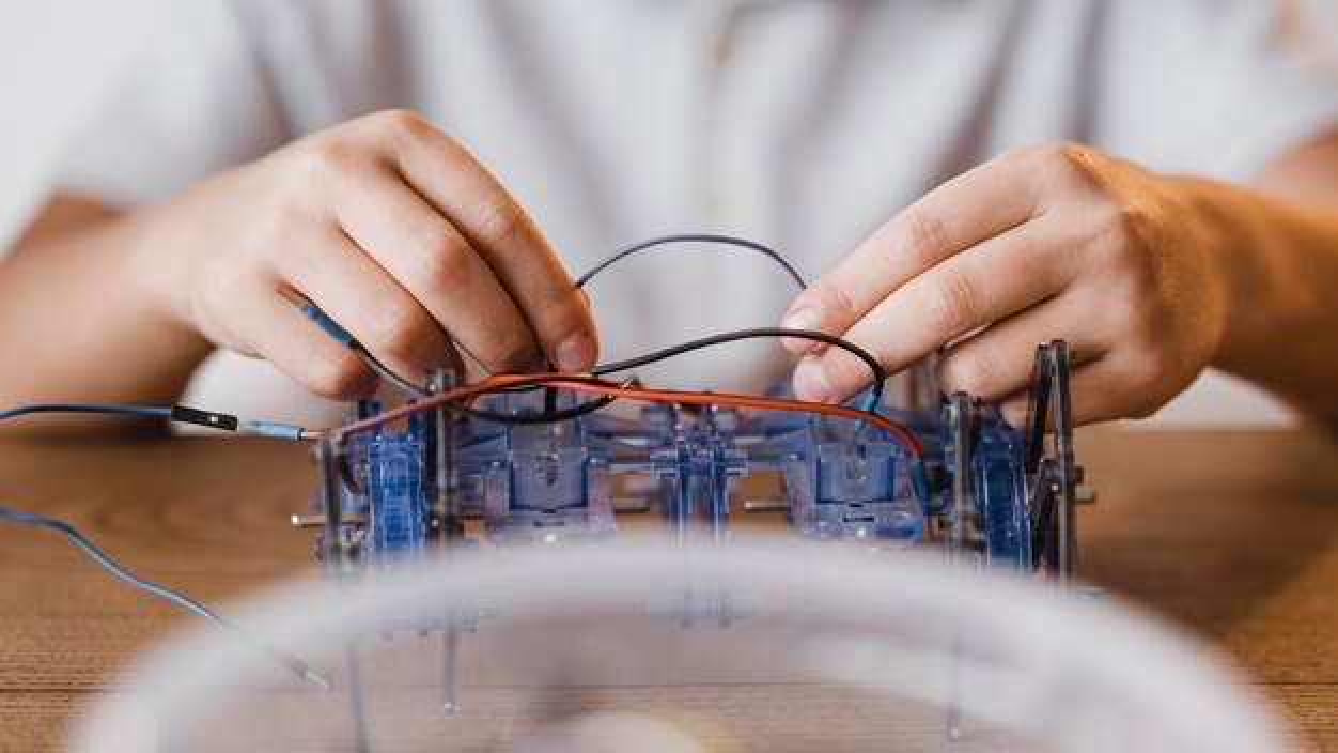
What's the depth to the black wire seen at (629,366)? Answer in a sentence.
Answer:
Relative to the camera, the black wire seen at (629,366) sits at a depth of 48.5 cm.
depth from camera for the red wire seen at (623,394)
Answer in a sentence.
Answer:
The distance from the camera to the red wire seen at (623,394) is 48.1 cm.
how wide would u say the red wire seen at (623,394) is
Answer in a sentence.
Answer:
The red wire seen at (623,394) is roughly 0.2 cm across.
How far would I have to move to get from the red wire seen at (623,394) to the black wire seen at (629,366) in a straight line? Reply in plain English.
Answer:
Straight-line distance, the red wire seen at (623,394) to the black wire seen at (629,366): 0.8 cm.
